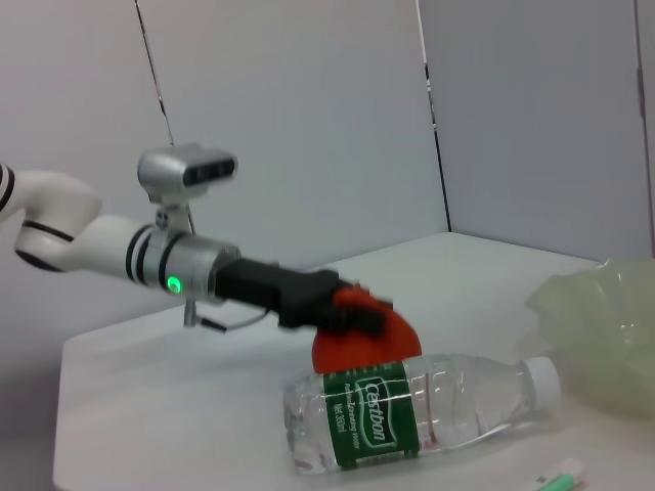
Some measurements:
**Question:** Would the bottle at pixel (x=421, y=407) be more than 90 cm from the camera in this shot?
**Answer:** No

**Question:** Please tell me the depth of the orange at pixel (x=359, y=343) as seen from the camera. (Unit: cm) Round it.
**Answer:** 49

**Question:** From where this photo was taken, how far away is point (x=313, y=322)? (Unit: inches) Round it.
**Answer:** 20

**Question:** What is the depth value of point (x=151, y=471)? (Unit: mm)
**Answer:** 452

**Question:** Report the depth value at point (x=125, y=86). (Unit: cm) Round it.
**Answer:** 81

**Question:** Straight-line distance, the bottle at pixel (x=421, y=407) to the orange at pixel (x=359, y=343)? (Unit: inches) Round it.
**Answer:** 4

